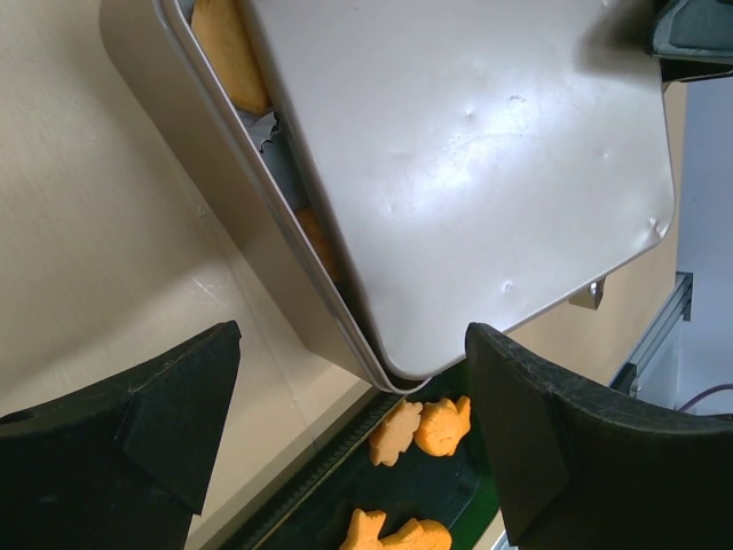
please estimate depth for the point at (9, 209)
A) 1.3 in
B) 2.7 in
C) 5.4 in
C
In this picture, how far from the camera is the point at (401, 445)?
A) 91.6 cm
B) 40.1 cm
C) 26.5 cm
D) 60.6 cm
C
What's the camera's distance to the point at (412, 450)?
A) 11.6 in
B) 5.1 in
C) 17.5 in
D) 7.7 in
A
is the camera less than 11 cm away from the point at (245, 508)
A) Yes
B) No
B
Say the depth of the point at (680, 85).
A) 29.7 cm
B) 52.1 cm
B
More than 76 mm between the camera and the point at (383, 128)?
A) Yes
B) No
A
